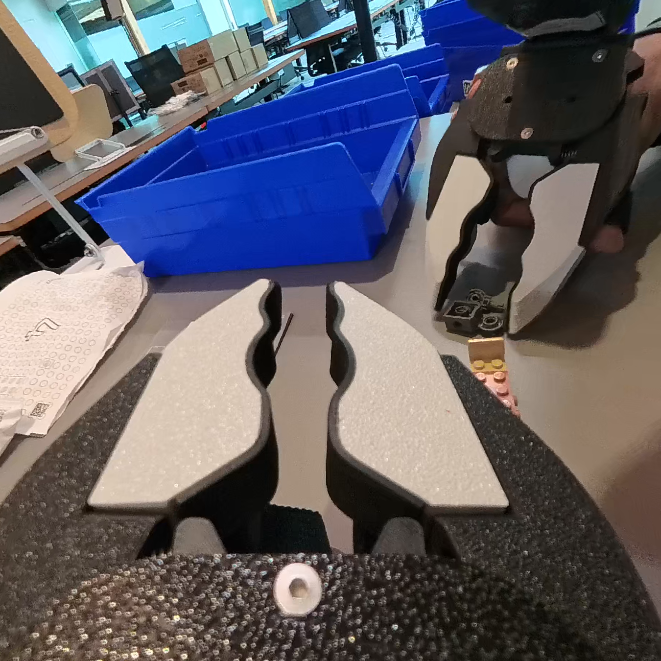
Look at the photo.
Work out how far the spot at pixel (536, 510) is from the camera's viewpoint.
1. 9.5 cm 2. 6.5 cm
2.
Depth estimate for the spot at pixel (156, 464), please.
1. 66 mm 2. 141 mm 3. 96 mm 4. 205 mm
1.
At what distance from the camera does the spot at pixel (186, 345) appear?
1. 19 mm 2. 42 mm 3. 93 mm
3.
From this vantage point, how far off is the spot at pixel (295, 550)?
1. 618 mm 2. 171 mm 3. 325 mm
2.
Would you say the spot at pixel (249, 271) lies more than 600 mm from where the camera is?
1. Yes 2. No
2.
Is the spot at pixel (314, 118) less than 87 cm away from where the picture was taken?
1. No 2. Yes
2.
